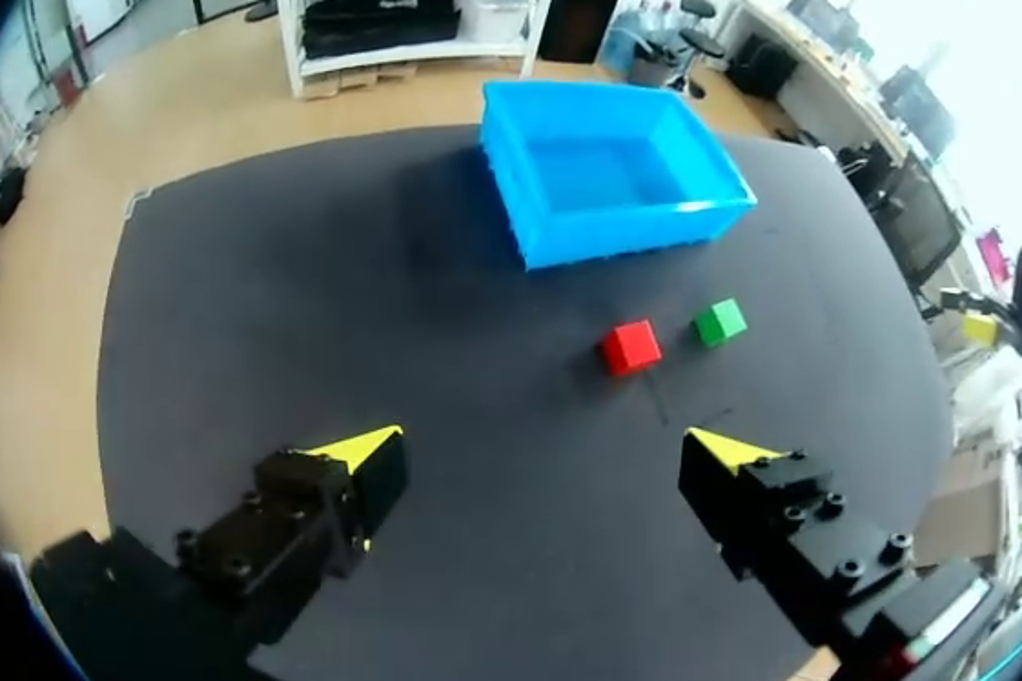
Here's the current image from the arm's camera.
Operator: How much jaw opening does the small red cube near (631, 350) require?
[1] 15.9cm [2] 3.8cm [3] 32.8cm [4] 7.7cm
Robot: 2
